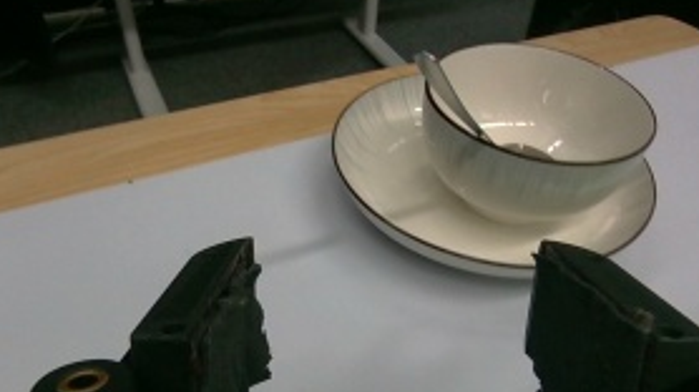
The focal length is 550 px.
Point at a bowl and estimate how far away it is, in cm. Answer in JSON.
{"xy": [549, 104], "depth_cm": 31.5}
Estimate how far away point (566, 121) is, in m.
0.312
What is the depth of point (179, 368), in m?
0.072
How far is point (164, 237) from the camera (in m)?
0.297
